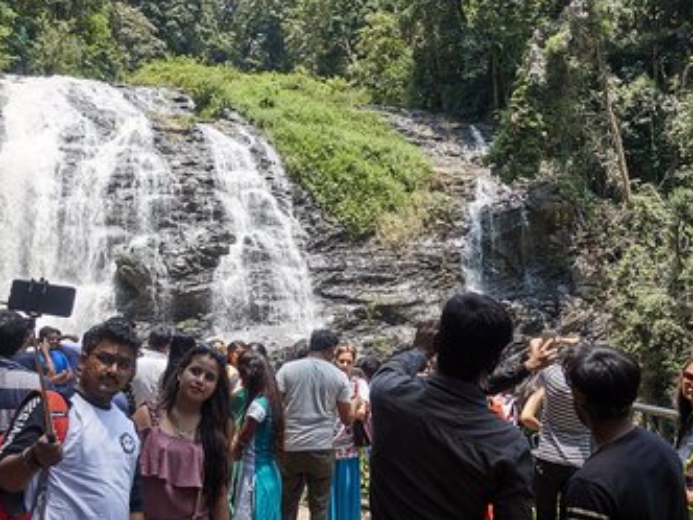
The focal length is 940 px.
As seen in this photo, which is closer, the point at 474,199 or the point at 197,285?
the point at 197,285

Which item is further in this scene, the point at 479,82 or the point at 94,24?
the point at 94,24

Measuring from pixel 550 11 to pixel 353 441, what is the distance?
2078 centimetres

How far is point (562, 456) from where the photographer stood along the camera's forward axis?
5663 millimetres

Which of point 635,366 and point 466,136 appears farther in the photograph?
point 466,136

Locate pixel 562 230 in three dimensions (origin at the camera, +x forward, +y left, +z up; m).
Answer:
(23.52, -5.45, 0.74)

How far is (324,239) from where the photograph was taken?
73.4 feet

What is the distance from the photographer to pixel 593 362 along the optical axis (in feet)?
9.00

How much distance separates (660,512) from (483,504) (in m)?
0.49

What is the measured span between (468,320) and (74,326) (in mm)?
16803

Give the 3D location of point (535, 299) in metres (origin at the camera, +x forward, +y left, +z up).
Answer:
(22.94, -4.65, -0.97)

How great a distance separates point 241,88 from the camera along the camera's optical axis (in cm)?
2836

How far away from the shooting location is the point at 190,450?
13.1 feet

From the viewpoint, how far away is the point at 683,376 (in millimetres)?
3773

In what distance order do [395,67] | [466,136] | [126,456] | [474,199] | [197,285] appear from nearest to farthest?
[126,456] < [197,285] < [474,199] < [466,136] < [395,67]

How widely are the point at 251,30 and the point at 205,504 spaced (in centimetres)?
5685

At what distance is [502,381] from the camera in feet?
13.0

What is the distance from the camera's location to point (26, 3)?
35.2 metres

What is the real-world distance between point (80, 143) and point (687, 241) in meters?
14.2

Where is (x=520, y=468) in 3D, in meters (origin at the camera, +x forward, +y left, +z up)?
(2.67, -0.50, -0.60)

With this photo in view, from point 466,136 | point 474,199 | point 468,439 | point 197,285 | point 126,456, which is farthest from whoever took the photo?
point 466,136

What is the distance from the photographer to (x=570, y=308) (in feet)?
72.5

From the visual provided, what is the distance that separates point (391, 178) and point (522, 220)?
3564 millimetres
